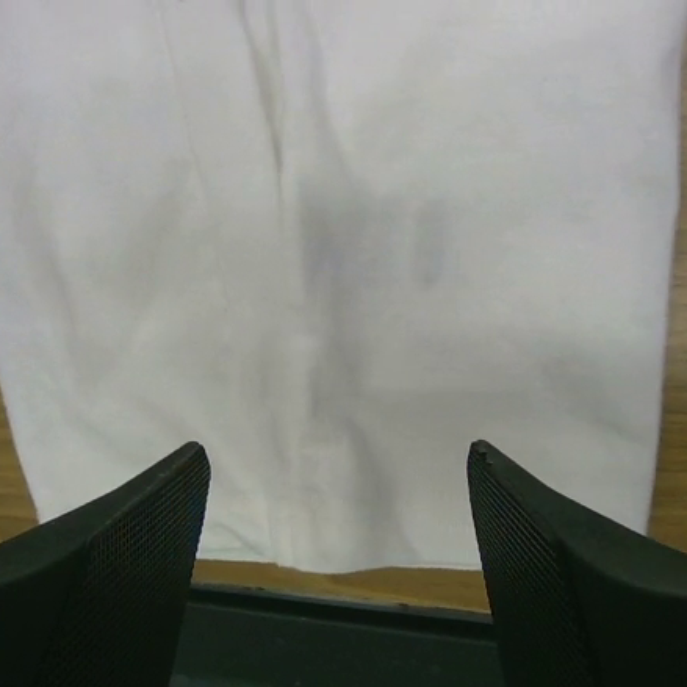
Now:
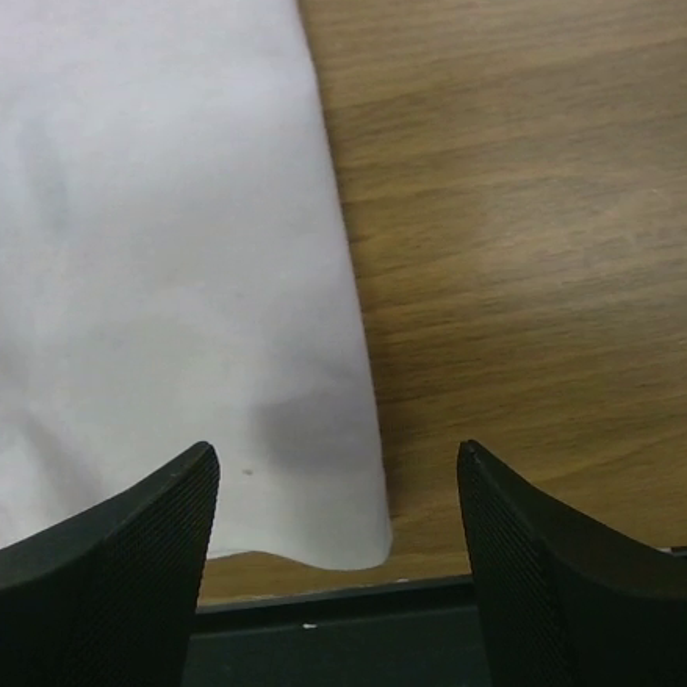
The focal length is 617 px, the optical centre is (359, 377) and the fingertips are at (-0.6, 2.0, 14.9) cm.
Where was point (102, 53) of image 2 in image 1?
[508, 161]
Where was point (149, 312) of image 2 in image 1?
[478, 358]
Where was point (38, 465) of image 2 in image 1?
[355, 461]
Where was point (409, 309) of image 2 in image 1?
out of view
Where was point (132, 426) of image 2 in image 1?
[433, 443]
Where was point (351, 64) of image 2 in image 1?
out of view
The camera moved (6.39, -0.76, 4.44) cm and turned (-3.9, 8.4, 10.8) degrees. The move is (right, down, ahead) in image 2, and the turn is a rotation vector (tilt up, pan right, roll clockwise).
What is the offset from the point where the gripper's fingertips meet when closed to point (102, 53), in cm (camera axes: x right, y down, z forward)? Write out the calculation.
Same point in image 1: (508, 161)
Lens distortion: small
Without the rotation = (508, 161) rotated by (3.9, -8.4, -10.8) degrees = (371, 102)
Parallax in x = 371 - 102 = 269 px
Pixels from centre = 371 - 359 = 12 px
Depth = (focal length * move right - pixels from centre * move ahead) / parallax = (617 * 6.39 - 12 * 4.44) / 269 = (3942.63 - 53.28) / 269 = 3889.35 / 269 = 14.5 cm
Right of the camera = (x - centre x) * depth / focal length = (102 - 359) * 14.5 / 617 = -6.0 cm
Down from the camera = (y - centre y) * depth / focal length = (53 - 377) * 14.5 / 617 = -7.6 cm
Offset = (right, down, depth) - fingertips = (-6.0, -7.6, 14.5) - (-0.6, 2.0, 14.9) = (-5.4, -9.6, -0.4) cm
Between the fingers? no
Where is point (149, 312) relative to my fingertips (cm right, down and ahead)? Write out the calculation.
Same point in image 1: (478, 358)
Lens distortion: small
Without the rotation = (478, 358) rotated by (3.9, -8.4, -10.8) degrees = (377, 303)
Parallax in x = 377 - 149 = 228 px
Pixels from centre = 377 - 359 = 18 px
Depth = (focal length * move right - pixels from centre * move ahead) / parallax = (617 * 6.39 - 18 * 4.44) / 228 = (3942.63 - 79.92) / 228 = 3862.71 / 228 = 16.9 cm
Right of the camera = (x - centre x) * depth / focal length = (149 - 359) * 16.9 / 617 = -5.8 cm
Down from the camera = (y - centre y) * depth / focal length = (312 - 377) * 16.9 / 617 = -1.8 cm
Offset = (right, down, depth) - fingertips = (-5.8, -1.8, 16.9) - (-0.6, 2.0, 14.9) = (-5.2, -3.8, 2.0) cm
Between the fingers? no
